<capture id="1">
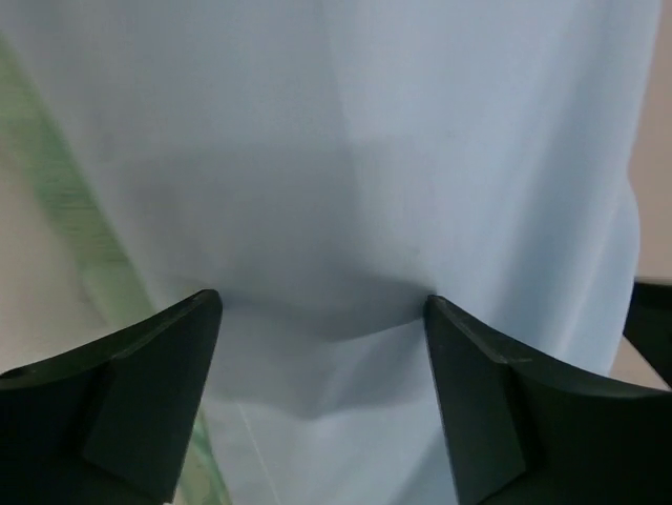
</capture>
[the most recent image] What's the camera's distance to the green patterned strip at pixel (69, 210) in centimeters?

12 centimeters from the camera.

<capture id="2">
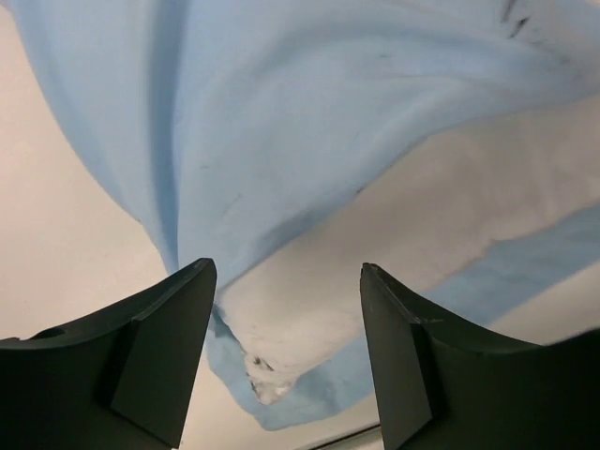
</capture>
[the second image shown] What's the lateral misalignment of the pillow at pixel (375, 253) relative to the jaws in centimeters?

5 centimeters right to line up with the pillow at pixel (375, 253).

